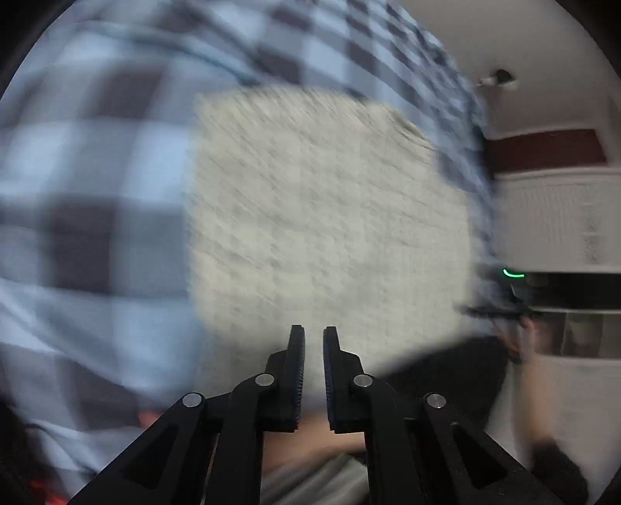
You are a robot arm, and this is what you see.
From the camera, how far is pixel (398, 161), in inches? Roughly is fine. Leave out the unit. 14
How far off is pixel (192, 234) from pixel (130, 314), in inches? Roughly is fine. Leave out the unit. 4
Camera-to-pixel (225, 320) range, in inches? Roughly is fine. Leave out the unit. 8
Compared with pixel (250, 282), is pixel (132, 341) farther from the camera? No
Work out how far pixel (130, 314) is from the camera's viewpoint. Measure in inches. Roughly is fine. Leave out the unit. 6
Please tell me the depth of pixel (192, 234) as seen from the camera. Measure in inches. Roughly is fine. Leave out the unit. 8
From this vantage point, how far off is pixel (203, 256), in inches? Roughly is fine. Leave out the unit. 8
